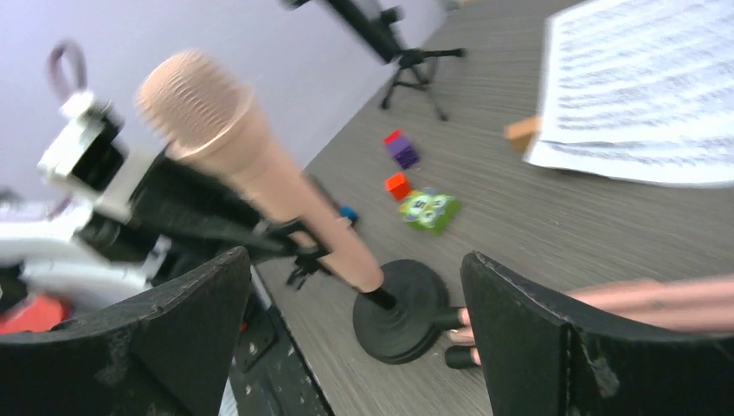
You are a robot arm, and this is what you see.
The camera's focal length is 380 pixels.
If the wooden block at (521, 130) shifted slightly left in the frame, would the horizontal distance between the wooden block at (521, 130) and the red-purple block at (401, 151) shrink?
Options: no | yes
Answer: yes
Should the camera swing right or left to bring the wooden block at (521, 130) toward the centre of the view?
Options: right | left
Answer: right
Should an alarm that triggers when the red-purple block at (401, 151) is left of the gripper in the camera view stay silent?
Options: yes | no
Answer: yes
